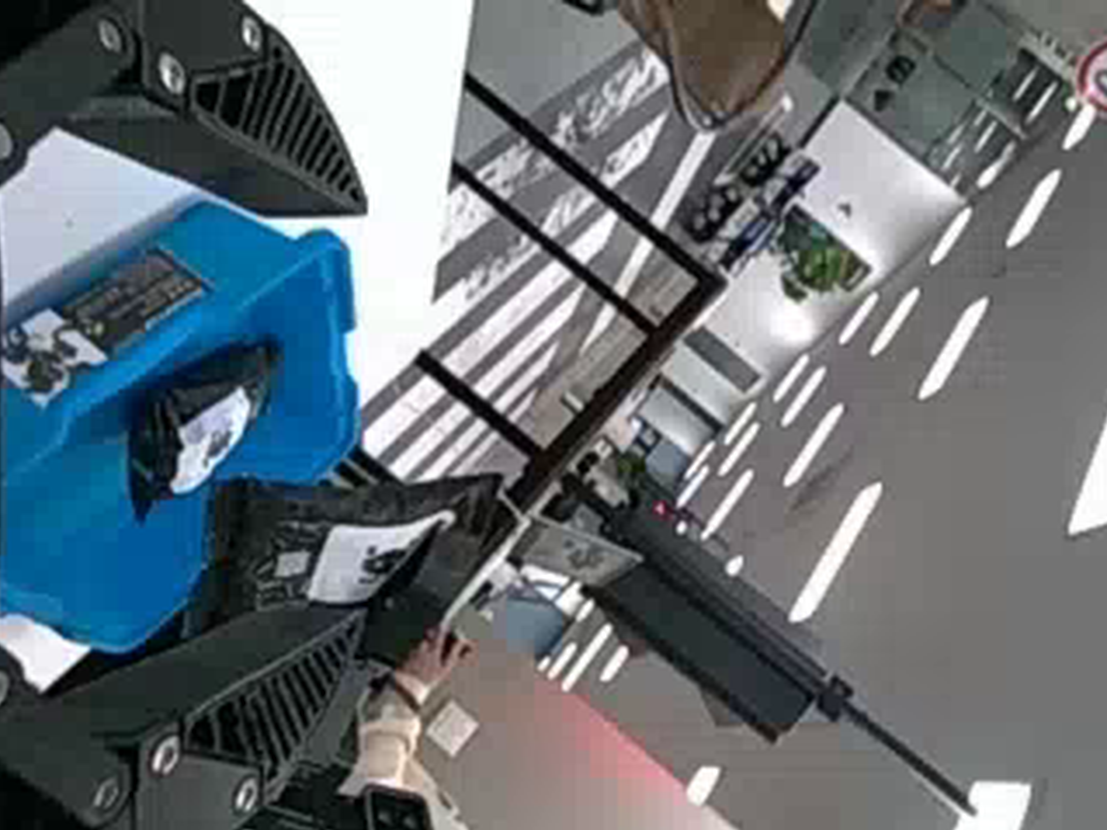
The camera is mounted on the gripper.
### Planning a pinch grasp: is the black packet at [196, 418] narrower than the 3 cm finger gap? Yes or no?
no

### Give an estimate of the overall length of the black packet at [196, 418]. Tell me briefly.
Looks like 12.3 cm.

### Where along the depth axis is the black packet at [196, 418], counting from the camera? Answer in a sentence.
I'd estimate 45.6 cm.

